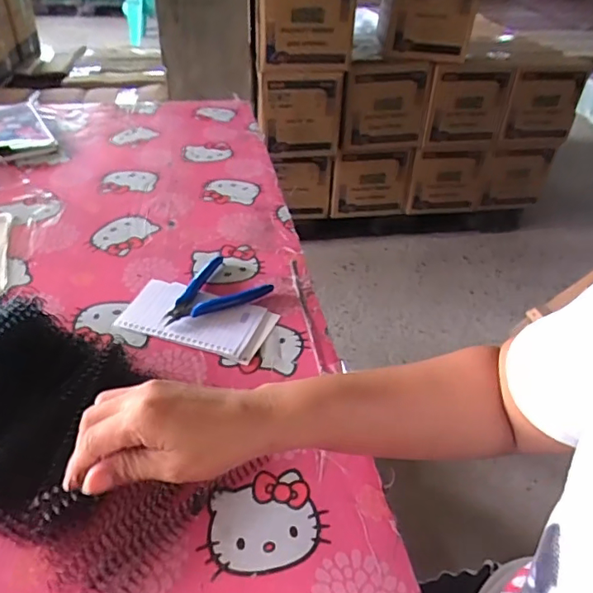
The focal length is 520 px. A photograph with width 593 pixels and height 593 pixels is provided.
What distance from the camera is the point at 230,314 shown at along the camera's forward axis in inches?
21.51

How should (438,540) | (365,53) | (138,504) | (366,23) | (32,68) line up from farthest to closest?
(366,23) > (32,68) > (365,53) > (438,540) > (138,504)

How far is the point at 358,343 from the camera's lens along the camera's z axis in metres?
1.770

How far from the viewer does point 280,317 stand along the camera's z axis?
1.817 feet

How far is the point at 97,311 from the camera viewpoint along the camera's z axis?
54.4 centimetres

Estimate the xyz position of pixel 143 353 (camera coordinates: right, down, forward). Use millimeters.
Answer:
(-148, 55, 504)

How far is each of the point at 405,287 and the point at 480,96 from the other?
2.424ft

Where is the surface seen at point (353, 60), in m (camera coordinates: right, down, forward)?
(0.191, -0.783, 1.735)

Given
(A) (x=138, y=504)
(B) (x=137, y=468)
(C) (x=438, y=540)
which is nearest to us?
(B) (x=137, y=468)

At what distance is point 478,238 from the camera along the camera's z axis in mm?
2245

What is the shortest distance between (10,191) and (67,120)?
0.296m

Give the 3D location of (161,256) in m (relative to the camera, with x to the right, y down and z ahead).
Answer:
(-0.162, -0.048, 0.627)

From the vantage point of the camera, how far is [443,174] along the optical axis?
2.021 meters

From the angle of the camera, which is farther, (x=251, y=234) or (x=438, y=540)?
(x=438, y=540)

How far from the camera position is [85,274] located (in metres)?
0.585

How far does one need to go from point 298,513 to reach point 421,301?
155.8cm

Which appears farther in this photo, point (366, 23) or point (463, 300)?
point (366, 23)

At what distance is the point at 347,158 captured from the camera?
195.4 centimetres

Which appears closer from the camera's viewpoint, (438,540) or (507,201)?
(438,540)

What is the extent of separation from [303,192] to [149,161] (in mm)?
1213

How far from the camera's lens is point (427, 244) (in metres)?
2.188

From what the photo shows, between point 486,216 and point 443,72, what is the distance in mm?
653

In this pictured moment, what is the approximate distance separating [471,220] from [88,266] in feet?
6.329
